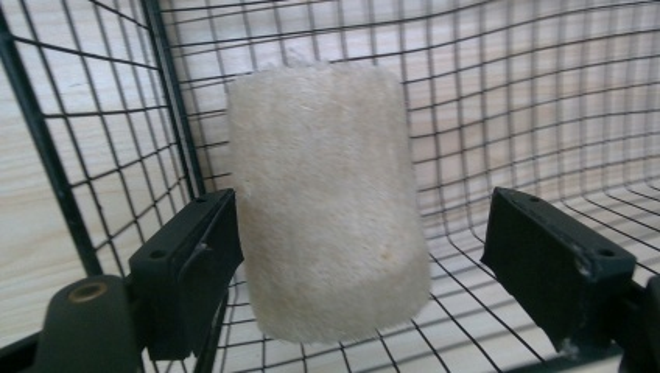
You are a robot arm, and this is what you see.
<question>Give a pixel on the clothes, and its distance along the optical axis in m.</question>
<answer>Can't see any clothes</answer>
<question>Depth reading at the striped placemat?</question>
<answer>Can't see any striped placemat</answer>
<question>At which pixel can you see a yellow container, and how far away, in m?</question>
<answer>Yellow container not found</answer>
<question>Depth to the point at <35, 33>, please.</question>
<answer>0.062 m</answer>
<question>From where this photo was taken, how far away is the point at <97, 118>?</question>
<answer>0.133 m</answer>
